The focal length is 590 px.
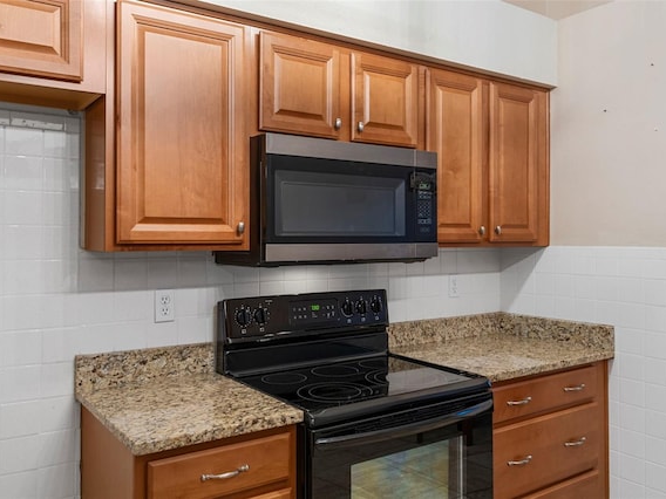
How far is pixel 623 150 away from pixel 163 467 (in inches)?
85.4

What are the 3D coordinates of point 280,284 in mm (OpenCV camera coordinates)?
(-205, 136, 2339)

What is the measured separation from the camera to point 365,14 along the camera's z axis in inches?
84.8

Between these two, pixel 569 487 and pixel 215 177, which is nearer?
pixel 215 177

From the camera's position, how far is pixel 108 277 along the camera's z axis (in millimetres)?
1989

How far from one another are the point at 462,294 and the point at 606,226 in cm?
73

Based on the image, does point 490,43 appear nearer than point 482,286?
Yes

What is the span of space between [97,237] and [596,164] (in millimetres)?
2066

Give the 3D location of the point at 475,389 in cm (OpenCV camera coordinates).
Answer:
(49, 48, 201)

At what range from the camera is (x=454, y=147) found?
8.03 ft

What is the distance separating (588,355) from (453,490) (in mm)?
862

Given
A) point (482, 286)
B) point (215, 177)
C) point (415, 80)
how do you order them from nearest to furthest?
point (215, 177), point (415, 80), point (482, 286)

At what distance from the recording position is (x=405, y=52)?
2261 millimetres

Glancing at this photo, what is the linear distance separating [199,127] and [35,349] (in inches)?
33.9

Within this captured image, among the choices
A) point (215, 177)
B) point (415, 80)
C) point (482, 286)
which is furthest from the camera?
point (482, 286)

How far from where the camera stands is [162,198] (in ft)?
5.88

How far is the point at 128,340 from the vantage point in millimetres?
2018

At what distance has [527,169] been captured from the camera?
8.88 ft

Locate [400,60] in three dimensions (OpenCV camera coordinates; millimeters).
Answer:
(261, -733, 2294)

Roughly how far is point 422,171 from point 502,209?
56 centimetres

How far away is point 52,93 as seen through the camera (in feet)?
5.62

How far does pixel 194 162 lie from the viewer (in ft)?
6.04
